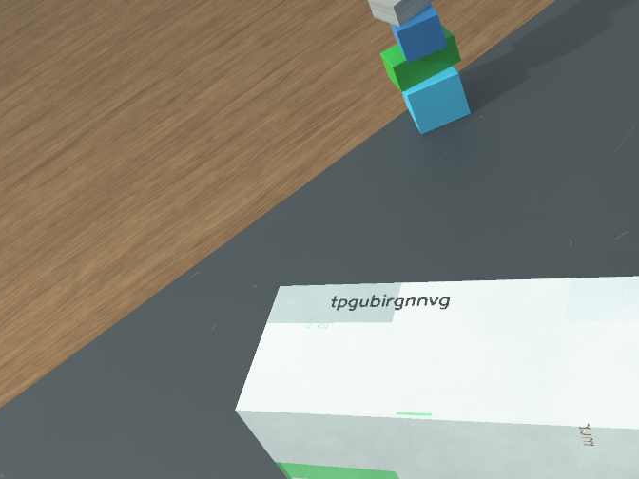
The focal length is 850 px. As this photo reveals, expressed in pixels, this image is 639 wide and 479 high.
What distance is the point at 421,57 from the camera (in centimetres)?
69.7

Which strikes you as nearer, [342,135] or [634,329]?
[634,329]

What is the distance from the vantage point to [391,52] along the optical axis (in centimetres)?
71.8

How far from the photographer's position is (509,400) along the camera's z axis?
291 mm

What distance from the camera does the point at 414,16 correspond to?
2.242ft

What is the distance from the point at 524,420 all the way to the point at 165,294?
18.99 inches

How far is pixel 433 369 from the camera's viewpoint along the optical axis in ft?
1.02

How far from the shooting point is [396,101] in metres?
2.41

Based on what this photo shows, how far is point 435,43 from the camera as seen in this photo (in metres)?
0.69

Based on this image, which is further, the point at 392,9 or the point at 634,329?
the point at 392,9

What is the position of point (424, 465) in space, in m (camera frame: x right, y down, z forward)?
(0.040, 0.086, 0.325)

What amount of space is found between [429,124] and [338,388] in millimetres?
458

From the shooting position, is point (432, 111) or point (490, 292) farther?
point (432, 111)

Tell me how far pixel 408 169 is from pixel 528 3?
197.2cm

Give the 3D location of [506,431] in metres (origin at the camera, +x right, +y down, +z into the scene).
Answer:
(0.063, 0.065, 0.291)

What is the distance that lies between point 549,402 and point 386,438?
6.3 cm

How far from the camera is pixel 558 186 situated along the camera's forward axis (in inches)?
25.50
